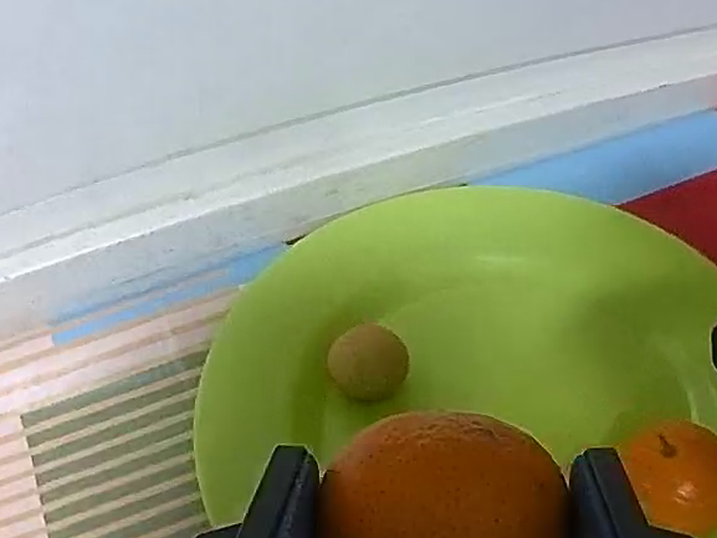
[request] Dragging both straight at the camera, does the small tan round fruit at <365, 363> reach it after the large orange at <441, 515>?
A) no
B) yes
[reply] B
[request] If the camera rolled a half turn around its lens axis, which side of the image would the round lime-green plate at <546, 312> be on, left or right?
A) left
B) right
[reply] A
